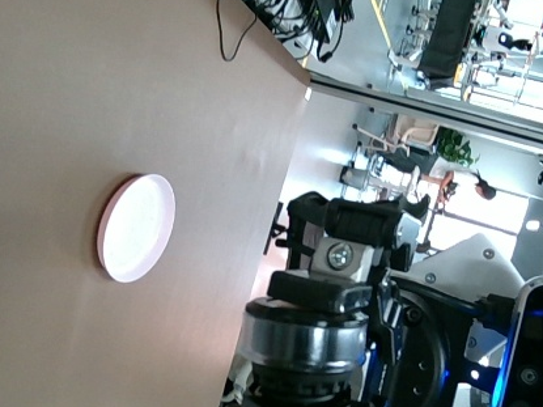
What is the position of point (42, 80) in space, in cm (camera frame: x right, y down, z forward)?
(-26.3, -14.1, 63.0)

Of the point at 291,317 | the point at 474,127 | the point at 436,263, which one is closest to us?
the point at 291,317

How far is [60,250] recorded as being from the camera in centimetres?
73.4

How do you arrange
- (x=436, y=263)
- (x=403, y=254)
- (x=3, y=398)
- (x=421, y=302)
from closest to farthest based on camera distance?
(x=403, y=254) → (x=421, y=302) → (x=436, y=263) → (x=3, y=398)

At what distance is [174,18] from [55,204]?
343mm

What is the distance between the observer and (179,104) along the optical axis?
2.981 feet

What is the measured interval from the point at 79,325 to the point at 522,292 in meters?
0.737

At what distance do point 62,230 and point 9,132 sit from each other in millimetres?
167

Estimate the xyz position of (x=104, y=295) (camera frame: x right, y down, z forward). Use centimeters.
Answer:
(-27.2, 15.2, 85.7)

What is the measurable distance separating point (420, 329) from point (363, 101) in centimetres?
120.2

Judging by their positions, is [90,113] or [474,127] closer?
[90,113]

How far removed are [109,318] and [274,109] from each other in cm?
67.6

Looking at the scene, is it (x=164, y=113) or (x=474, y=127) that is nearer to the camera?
(x=164, y=113)

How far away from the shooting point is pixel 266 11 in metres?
1.093

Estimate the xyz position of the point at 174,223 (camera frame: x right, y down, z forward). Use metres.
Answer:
(-0.184, 0.040, 1.008)

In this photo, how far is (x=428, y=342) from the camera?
0.267m

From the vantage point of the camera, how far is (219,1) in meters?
0.933

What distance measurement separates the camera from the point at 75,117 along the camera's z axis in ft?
2.274

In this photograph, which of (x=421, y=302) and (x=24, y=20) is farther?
(x=24, y=20)

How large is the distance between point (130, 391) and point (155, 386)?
0.107 meters

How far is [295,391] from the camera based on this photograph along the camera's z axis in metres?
0.139

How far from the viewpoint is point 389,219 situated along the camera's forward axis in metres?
0.219

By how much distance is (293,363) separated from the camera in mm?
138
